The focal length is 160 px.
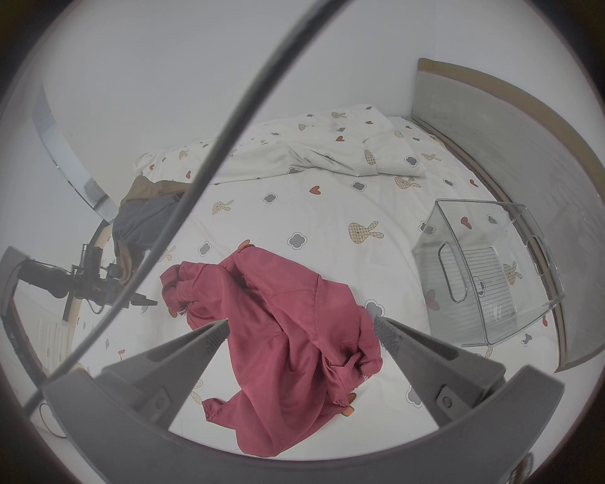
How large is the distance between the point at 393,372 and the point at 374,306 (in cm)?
12.6

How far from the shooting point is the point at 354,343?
0.206 m

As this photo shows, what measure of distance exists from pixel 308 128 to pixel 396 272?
707mm

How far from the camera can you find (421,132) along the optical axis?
67.4 centimetres

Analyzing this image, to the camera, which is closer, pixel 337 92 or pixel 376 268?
pixel 376 268

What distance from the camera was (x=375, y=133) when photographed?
0.564 metres

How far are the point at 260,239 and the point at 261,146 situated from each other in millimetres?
385

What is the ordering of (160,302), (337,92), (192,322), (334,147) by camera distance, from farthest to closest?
(337,92) → (334,147) → (160,302) → (192,322)

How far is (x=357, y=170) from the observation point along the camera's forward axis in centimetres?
48.5

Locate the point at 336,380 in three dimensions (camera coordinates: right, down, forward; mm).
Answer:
(42, 169, 161)

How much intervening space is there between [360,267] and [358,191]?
0.245 meters

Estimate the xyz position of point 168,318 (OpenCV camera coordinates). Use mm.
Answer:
(-344, 195, 323)

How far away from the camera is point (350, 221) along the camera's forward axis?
0.402 m

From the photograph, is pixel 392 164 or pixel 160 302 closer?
pixel 160 302

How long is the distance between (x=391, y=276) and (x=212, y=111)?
4.073 feet

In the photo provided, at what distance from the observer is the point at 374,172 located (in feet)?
1.563

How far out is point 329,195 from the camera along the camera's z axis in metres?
0.471

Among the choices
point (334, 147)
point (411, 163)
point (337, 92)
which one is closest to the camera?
point (411, 163)

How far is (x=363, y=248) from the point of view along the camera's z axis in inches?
13.97

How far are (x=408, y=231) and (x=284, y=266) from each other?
31.1 centimetres

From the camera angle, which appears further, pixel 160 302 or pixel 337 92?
pixel 337 92

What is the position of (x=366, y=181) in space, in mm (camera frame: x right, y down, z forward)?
(207, -191, 482)

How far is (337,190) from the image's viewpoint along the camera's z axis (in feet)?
1.565
